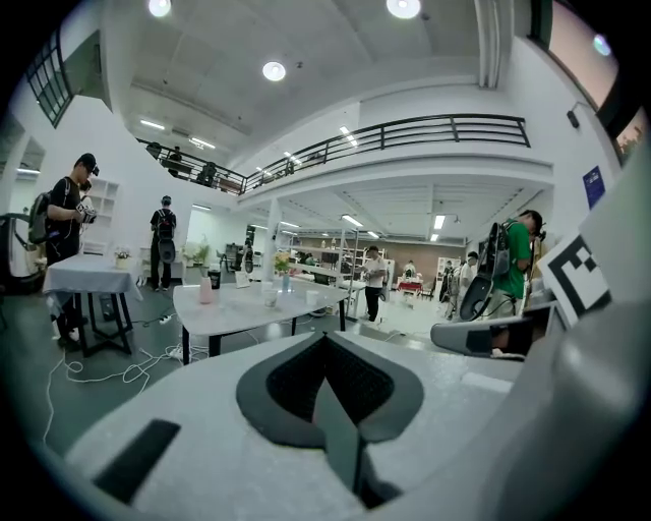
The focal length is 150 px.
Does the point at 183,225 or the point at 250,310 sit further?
the point at 183,225

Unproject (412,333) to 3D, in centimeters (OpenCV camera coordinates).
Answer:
(162.2, 144.5, 248.8)

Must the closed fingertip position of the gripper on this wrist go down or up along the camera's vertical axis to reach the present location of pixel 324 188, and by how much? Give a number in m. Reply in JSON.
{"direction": "up", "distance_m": 1.434}

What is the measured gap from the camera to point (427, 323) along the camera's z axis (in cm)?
305.5

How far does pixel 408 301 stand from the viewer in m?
4.824

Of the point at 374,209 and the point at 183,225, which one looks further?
the point at 374,209

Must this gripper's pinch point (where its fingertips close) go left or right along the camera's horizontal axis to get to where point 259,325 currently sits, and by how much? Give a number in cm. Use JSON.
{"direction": "left", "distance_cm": 27.2}

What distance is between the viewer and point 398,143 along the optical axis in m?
2.231

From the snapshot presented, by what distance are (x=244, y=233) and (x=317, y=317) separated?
477.4cm

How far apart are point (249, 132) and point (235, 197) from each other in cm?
264.6

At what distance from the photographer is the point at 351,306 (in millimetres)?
3523

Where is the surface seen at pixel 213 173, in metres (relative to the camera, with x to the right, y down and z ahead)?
(-3.902, -2.874, 4.240)

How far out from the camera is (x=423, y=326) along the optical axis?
2.865 meters

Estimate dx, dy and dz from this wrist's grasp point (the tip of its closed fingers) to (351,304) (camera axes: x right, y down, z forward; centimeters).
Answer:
(61.4, 112.9, 351.6)

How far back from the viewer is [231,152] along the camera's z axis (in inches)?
204.40

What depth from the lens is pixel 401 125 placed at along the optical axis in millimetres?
2209

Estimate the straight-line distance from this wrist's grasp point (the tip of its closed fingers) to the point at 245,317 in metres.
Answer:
0.621

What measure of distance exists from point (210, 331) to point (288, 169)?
446.0 centimetres

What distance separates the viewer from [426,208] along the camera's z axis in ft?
11.291

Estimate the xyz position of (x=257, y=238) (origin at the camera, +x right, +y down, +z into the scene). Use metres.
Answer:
(-2.614, -0.685, 5.608)

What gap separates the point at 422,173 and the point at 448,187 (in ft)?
3.719

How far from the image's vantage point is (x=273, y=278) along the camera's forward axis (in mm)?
3857

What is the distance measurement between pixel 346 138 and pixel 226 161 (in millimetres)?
5498

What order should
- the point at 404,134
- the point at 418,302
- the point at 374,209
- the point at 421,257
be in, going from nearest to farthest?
the point at 404,134, the point at 374,209, the point at 418,302, the point at 421,257

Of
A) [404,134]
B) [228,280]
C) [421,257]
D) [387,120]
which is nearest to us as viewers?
[404,134]

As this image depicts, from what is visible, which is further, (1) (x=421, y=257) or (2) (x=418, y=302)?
(1) (x=421, y=257)

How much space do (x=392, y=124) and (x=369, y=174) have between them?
1.281 meters
